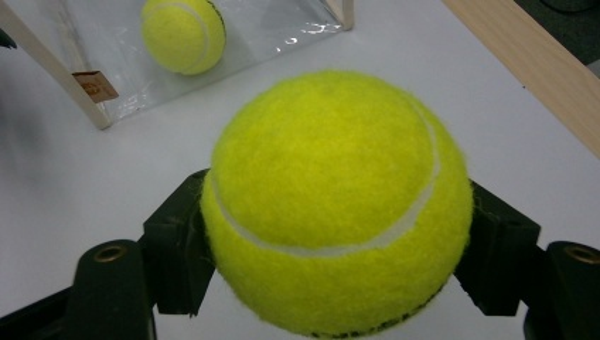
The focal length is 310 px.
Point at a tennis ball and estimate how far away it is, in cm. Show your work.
Position in the image: (181, 23)
Edges: (143, 37), (225, 37)
Apparent size = 225 - 143 = 82 px
True size ≈ 6.2 cm
Distance = focal length · true size / apparent size = 310 · 6.2 / 82 = 23.4 cm
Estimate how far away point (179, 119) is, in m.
0.262
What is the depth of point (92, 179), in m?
0.241
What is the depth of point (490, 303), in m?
0.070
